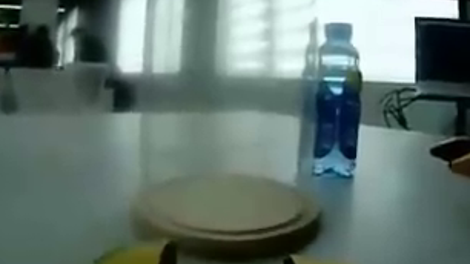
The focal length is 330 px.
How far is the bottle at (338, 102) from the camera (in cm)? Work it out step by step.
Physical span ≈ 21.5 cm
Endpoints: (334, 175), (343, 23)
Apparent span = √((343 − 334)² + (175 − 23)²) = 152 px
Distance = focal length × physical span ÷ apparent span = 330 × 21.5 ÷ 152 = 46.7 cm
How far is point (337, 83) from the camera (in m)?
0.431
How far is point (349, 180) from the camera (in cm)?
44.0
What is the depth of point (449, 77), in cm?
99.3
